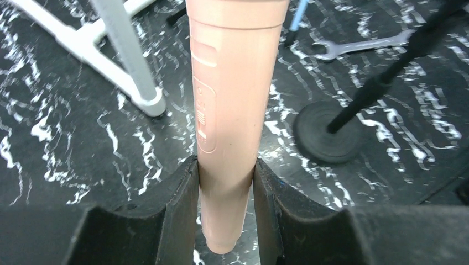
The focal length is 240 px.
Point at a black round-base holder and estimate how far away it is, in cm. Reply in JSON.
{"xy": [329, 148], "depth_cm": 37.1}
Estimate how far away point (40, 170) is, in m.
0.34
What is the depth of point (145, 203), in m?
0.08
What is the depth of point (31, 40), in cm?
42.8
